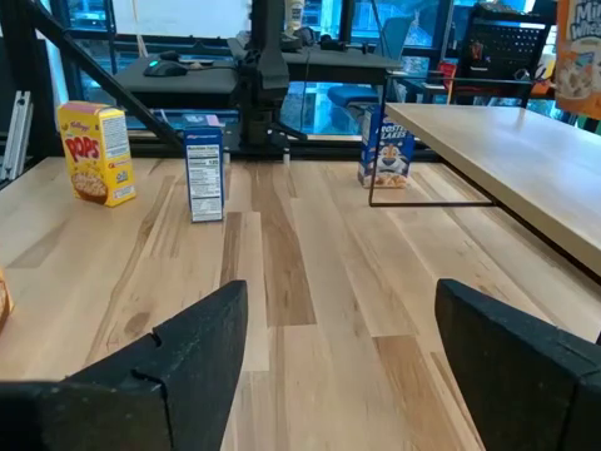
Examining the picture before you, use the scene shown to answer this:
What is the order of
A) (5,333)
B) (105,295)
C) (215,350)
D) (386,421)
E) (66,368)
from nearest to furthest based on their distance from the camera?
(215,350) < (386,421) < (66,368) < (5,333) < (105,295)

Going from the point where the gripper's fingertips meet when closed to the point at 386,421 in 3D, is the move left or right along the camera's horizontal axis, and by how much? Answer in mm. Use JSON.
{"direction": "right", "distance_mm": 46}

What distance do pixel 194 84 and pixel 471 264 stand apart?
87.9 cm

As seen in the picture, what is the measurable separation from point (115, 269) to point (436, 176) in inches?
21.67

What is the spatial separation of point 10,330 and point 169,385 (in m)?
0.352

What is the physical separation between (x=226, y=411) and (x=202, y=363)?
0.87 inches

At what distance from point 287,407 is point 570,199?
23.3 cm

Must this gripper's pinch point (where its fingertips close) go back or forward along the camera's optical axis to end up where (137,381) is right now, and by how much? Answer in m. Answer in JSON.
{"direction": "back", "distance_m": 0.051}

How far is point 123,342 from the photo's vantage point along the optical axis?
32.6 cm

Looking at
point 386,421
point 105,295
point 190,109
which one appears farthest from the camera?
point 190,109

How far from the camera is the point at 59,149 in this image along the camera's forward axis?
0.706 m

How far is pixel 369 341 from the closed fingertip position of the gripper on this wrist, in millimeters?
250

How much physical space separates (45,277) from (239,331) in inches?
15.05

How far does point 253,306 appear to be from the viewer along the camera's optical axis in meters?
0.376

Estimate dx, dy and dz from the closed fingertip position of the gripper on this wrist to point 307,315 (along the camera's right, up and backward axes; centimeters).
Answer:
(-0.6, -6.3, -26.0)

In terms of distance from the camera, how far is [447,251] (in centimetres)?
48.7

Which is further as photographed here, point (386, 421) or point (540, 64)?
point (540, 64)

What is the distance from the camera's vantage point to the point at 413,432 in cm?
26.6

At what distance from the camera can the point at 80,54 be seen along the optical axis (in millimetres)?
644

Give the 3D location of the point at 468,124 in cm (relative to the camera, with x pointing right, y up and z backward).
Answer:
(18.4, 11.0, -43.8)

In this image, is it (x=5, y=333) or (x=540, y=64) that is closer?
(x=5, y=333)

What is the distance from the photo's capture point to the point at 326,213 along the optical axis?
22.12 inches

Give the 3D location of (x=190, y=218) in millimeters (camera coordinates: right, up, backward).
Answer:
(-140, 9, -524)

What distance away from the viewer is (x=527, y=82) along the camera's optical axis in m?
2.226

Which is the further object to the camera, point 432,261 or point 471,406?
point 432,261

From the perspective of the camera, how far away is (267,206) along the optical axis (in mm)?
573

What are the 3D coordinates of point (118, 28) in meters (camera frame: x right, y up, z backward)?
(-1.412, 1.530, -3.147)
